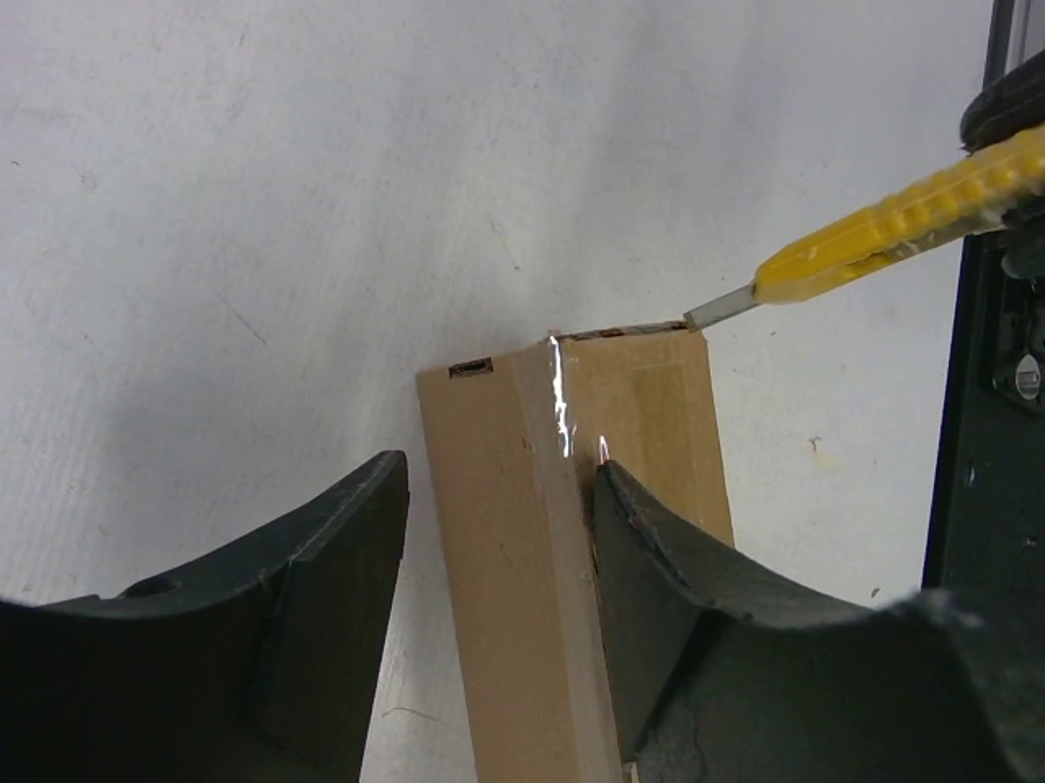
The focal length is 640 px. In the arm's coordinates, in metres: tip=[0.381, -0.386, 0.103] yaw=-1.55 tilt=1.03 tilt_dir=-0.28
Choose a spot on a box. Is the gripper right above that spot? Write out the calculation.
Box: at (520, 424)
Where the gripper would land: (397, 463)
Error right in the picture ≈ 0.015 m
Error up in the picture ≈ 0.012 m
Picture right, in the arm's axes = (cos(yaw), sin(yaw)) = (cos(-1.55), sin(-1.55)) = (0.021, -1.000)
Picture up, in the arm's axes = (-sin(yaw), cos(yaw)) = (1.000, 0.021)
Move = error right · picture right + error up · picture up = 0.015 · (0.021, -1.000) + 0.012 · (1.000, 0.021) = (0.012, -0.015) m
Target = tip + move = (0.381, -0.386) + (0.012, -0.015) = (0.393, -0.401) m
Distance to move = √(0.012² + (-0.015)²) = 0.019 m
Lined up (within 0.02 m)? 0.019 < 0.02, so yes
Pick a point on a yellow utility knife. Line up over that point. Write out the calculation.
Yellow utility knife: at (964, 199)
Where the gripper would land: (397, 463)
Error right in the picture ≈ 0.052 m
Error up in the picture ≈ 0.048 m
Picture right, in the arm's axes = (cos(yaw), sin(yaw)) = (cos(-1.55), sin(-1.55)) = (0.021, -1.000)
Picture up, in the arm's axes = (-sin(yaw), cos(yaw)) = (1.000, 0.021)
Move = error right · picture right + error up · picture up = 0.052 · (0.021, -1.000) + 0.048 · (1.000, 0.021) = (0.049, -0.051) m
Target = tip + move = (0.381, -0.386) + (0.049, -0.051) = (0.430, -0.437) m
Distance to move = √(0.049² + (-0.051)²) = 0.071 m
Lined up before moving (within 0.02 m)? 0.071 ≥ 0.02, so no
